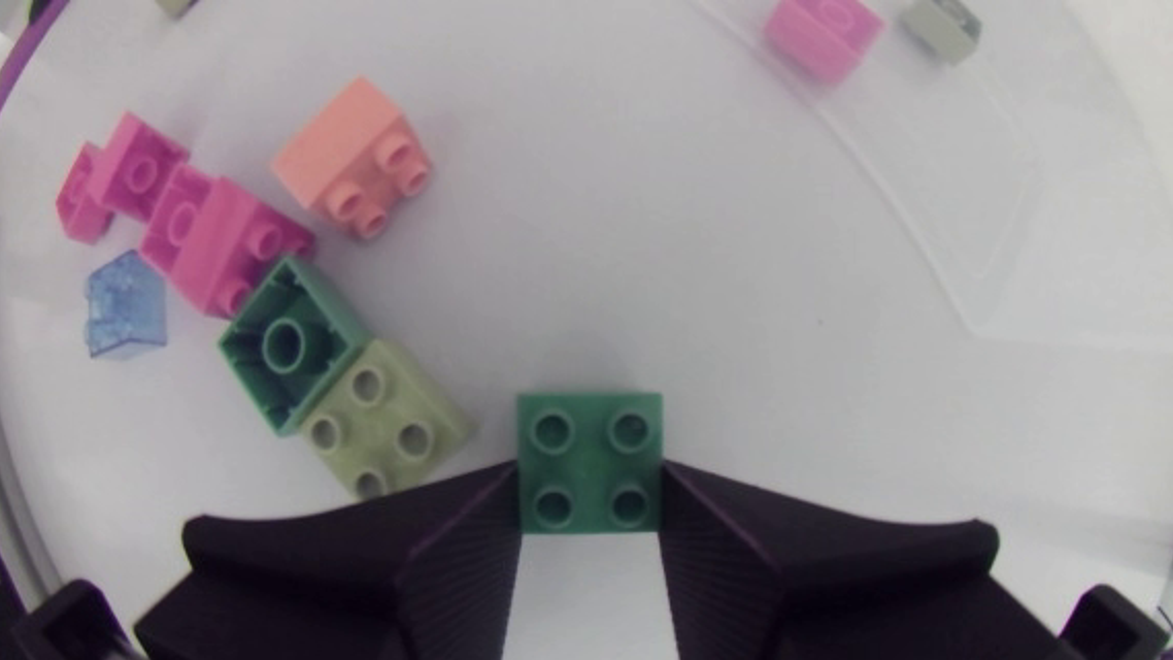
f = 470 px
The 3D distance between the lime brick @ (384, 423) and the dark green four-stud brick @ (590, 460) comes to 46 mm.
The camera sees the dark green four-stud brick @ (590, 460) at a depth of 98 mm.
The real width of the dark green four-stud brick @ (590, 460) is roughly 31 mm.
